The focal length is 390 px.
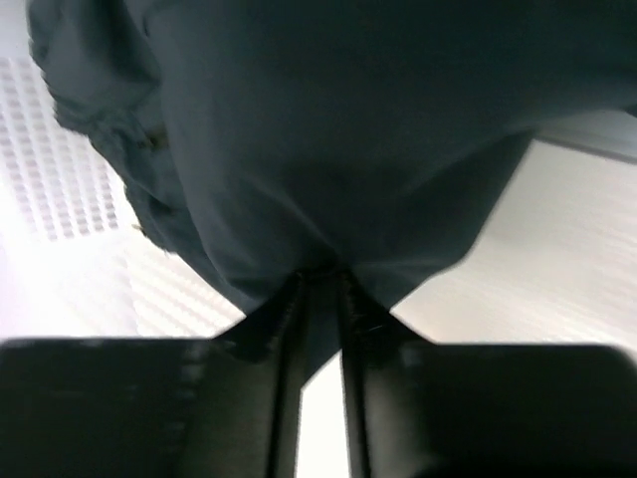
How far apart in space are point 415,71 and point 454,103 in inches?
0.66

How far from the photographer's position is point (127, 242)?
458 mm

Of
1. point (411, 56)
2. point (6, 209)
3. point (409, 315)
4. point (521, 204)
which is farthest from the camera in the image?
point (6, 209)

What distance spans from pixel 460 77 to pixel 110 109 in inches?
9.50

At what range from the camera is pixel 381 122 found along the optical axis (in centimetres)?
12.9

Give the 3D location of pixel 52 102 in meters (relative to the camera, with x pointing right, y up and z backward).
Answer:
(-0.264, 0.131, -0.369)

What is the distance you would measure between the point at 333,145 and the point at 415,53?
1.54 inches

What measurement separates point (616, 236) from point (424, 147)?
5.07 inches

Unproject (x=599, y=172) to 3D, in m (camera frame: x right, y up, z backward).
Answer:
(0.127, 0.030, -0.178)

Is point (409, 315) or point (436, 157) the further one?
point (409, 315)

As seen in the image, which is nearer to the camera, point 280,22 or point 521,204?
point 280,22

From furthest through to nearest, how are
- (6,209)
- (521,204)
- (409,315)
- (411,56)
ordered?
(6,209), (409,315), (521,204), (411,56)

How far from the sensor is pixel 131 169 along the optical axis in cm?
30.7

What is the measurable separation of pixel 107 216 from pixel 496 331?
40.9 cm

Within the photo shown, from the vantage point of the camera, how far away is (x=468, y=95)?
128mm

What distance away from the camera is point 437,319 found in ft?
0.876

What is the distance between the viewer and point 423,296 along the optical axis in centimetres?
26.9

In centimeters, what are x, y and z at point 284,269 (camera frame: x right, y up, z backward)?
(-1.6, -1.2, -15.7)

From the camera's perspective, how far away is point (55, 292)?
1.381 ft

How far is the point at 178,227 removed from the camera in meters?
0.311

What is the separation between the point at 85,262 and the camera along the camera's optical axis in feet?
1.429

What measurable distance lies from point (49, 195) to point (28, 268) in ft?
0.259

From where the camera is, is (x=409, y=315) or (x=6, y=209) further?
(x=6, y=209)
